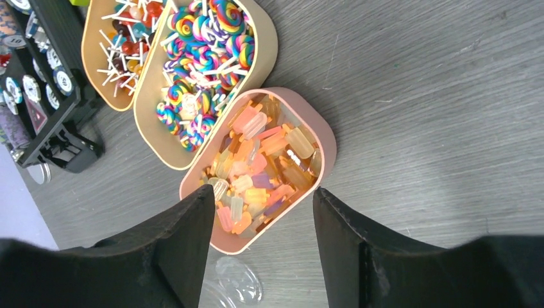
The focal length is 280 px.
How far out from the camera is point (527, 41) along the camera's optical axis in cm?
16.8

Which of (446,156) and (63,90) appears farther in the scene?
(63,90)

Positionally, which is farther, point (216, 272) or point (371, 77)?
point (216, 272)

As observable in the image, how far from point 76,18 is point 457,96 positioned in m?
0.446

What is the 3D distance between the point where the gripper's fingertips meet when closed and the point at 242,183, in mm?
139

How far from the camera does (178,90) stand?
298 mm

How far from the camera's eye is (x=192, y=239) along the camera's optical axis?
0.103 meters

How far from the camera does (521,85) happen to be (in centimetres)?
17.5

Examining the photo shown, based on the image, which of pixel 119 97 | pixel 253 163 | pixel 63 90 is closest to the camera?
pixel 253 163

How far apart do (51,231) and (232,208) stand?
66.9 centimetres

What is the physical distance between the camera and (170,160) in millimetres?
314

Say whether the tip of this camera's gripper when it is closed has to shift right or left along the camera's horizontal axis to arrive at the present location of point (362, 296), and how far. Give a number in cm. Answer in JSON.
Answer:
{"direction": "right", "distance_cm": 2.8}

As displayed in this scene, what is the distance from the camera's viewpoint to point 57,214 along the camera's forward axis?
65.0 centimetres

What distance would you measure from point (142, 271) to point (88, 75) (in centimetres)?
35.6

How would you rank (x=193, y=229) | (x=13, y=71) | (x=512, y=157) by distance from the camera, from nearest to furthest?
(x=193, y=229) → (x=512, y=157) → (x=13, y=71)

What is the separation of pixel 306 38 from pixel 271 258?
0.809 feet

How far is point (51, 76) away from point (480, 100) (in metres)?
0.481

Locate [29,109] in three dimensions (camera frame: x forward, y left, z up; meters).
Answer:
(0.435, 0.380, 0.076)

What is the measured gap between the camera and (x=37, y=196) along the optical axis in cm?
67.8

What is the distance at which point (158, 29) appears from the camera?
0.834 ft

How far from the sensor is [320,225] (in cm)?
12.4

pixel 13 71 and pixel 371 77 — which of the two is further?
pixel 13 71

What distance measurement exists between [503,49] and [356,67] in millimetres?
92

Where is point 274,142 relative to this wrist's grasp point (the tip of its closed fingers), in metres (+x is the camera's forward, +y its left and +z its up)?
(0.104, -0.008, 0.031)

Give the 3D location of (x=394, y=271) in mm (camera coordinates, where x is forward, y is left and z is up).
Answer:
(54, -25, -22)

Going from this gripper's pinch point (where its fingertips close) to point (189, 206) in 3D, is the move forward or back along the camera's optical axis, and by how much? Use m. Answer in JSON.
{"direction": "back", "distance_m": 0.041}

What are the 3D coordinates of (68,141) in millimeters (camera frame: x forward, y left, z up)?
(440, 319, 26)
